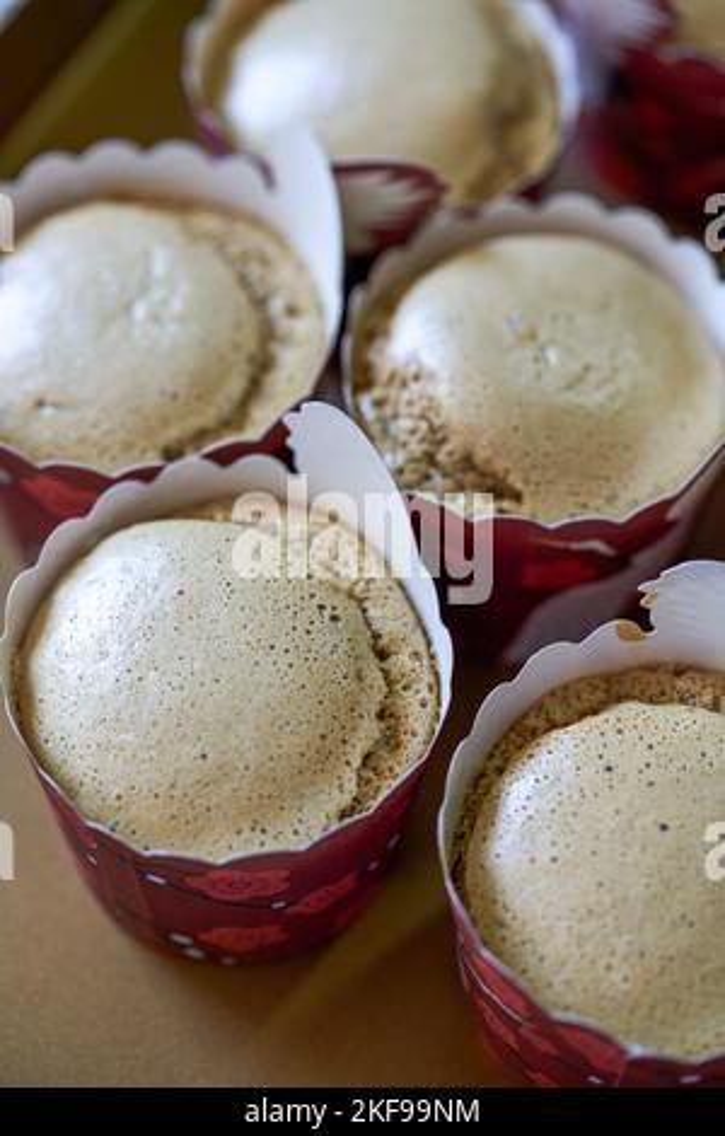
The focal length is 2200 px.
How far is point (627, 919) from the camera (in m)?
0.31
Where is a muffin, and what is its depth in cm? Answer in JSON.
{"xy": [228, 682], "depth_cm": 32.8}
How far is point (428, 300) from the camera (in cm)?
38.2
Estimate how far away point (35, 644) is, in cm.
34.3
